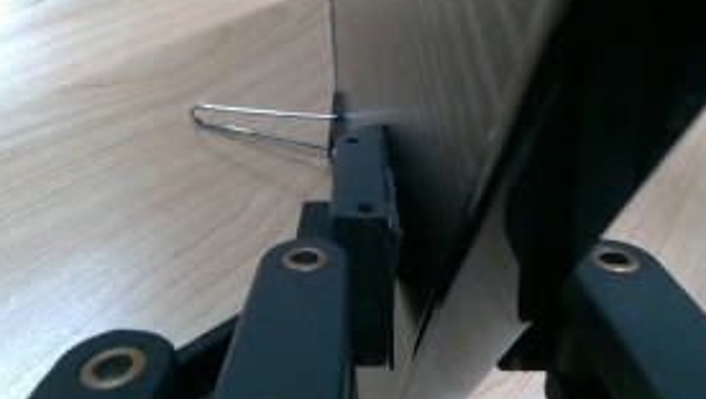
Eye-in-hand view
Operator: does the point at (221,182) exceed 42 cm in distance from the camera
Robot: no
Operator: Please tell me the depth of the point at (34,170) as seen from the camera.
Robot: approx. 23.2 cm
Operator: Looking at this photo, what's the depth of the point at (589,31)?
Robot: approx. 3.9 cm
